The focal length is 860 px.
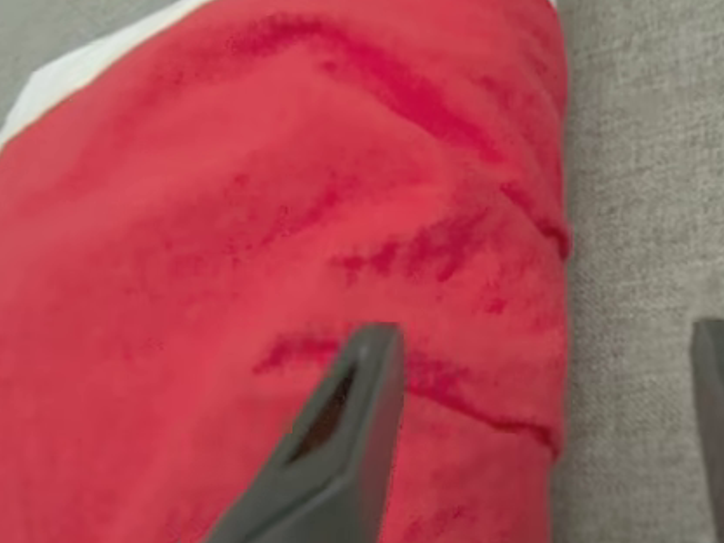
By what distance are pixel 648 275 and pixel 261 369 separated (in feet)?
0.21

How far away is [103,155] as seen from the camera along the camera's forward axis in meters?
0.17

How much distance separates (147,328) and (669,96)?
9.8 centimetres

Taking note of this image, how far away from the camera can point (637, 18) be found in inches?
6.32

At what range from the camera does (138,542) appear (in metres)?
0.14

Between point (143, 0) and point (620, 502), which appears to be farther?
point (143, 0)

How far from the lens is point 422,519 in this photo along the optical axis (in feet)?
0.37

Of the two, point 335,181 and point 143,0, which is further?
point 143,0

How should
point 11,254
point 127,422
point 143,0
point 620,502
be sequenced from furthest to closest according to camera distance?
point 143,0, point 11,254, point 127,422, point 620,502

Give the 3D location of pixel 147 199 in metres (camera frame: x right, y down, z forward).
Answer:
(-0.035, -0.012, 0.153)

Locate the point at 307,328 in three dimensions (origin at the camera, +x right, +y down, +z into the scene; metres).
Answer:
(-0.007, 0.008, 0.126)

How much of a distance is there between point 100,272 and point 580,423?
0.09m

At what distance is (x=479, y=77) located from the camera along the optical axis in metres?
0.14

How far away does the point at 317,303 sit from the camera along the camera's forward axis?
0.13 m

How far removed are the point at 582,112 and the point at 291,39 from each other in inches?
2.15

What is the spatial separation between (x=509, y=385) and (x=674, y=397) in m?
0.03

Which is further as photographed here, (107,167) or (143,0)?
(143,0)

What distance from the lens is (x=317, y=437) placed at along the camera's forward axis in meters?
0.09

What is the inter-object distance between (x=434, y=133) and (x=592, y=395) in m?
0.05

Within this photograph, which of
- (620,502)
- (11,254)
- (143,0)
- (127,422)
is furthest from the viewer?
(143,0)

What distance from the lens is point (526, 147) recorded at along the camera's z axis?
137 mm

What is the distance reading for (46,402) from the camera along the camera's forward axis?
0.16m

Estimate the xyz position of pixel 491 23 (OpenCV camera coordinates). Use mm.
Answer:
(22, -41, 142)
